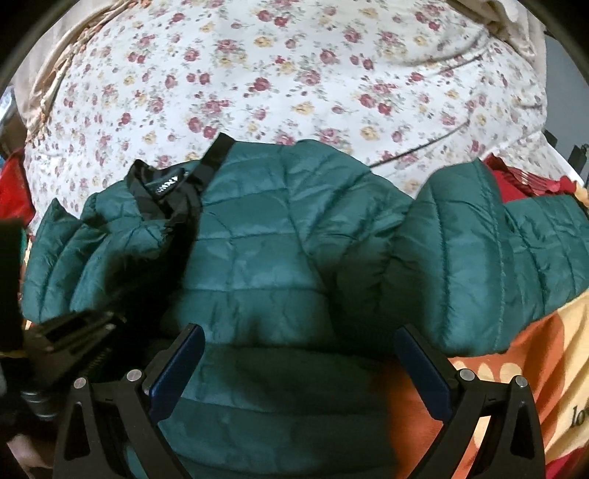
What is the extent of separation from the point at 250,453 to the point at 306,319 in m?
0.109

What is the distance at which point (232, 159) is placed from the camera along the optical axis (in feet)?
0.823

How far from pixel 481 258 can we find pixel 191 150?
0.374 metres

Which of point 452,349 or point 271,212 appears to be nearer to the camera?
point 452,349

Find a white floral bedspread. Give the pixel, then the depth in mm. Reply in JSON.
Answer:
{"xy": [295, 73], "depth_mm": 255}

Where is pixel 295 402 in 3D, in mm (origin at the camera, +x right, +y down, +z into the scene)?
(-1, 94, 131)

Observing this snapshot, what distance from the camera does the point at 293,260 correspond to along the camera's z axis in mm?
194

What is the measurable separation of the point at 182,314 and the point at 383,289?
167 millimetres

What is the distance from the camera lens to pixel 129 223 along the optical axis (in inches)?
9.73

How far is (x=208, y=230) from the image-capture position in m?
0.224

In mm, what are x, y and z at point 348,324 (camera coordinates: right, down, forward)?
(36, 45, 153)

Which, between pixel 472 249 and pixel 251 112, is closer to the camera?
pixel 472 249

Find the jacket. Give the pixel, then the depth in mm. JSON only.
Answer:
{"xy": [258, 258], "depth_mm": 202}

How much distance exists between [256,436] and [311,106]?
372 mm

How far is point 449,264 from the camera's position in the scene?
122 mm

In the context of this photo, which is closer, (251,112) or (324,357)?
(324,357)

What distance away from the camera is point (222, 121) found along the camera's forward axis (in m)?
0.277

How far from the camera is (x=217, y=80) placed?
0.249 m

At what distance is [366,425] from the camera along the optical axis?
0.117 metres
